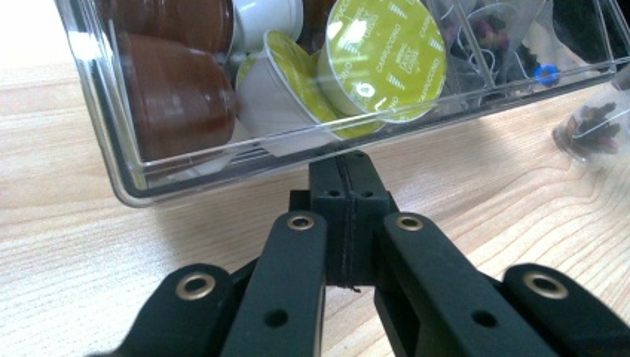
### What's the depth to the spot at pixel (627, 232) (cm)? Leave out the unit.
23.7

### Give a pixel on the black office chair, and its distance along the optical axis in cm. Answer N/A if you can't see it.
N/A

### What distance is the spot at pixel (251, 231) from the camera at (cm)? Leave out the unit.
16.5

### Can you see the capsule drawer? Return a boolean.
true

